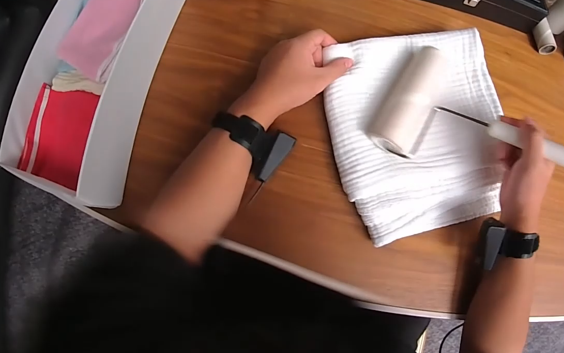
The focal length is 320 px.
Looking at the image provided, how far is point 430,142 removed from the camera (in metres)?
0.388

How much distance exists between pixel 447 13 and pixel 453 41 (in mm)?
111

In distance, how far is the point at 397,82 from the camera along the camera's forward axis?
1.325 feet

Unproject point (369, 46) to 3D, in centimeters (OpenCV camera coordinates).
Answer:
(12.1, -18.5, 41.4)

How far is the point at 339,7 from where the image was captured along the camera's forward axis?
1.535 ft

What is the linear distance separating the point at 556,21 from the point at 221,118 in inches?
26.63

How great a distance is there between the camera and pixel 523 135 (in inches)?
11.56

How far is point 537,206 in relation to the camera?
29.7 cm

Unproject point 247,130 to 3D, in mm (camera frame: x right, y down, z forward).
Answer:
(-43, -55, 381)

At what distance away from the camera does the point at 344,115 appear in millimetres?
410

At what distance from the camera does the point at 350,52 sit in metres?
0.415

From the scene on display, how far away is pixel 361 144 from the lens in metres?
0.404

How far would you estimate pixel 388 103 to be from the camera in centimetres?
40.2

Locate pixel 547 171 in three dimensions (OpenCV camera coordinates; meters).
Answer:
(0.316, 0.002, 0.284)

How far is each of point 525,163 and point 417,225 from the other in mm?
175

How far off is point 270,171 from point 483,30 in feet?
1.526
